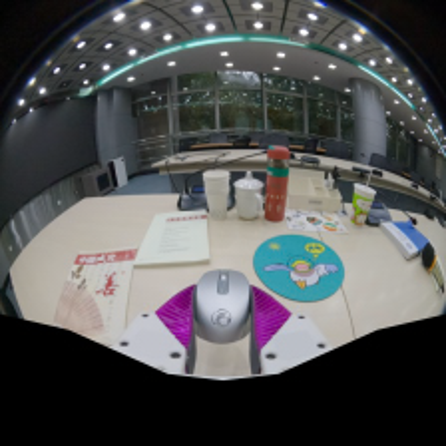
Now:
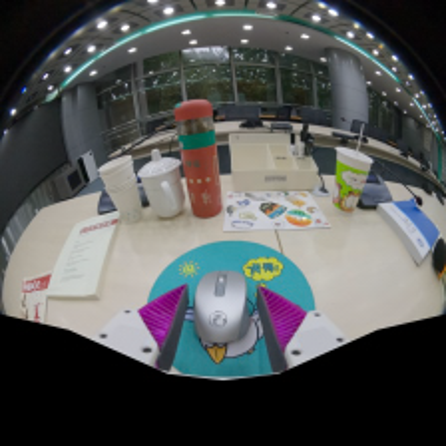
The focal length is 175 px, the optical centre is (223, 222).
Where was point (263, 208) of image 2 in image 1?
[309, 219]
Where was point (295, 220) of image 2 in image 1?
[328, 227]
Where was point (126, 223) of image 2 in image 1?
[214, 219]
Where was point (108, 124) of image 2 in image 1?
[138, 134]
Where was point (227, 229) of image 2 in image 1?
[291, 229]
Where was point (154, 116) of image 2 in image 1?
[185, 134]
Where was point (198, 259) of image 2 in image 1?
[278, 242]
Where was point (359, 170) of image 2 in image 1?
[366, 198]
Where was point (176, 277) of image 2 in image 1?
[268, 250]
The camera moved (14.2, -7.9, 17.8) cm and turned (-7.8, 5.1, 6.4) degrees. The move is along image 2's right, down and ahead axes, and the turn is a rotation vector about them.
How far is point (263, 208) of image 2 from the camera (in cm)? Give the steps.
Match in image 1: (309, 219)
Lens distortion: too large to triangulate
Depth by eye ≈ 36.0 cm
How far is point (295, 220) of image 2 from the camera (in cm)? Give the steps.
Match in image 1: (328, 227)
Lens distortion: too large to triangulate
Depth by eye ≈ 32.1 cm
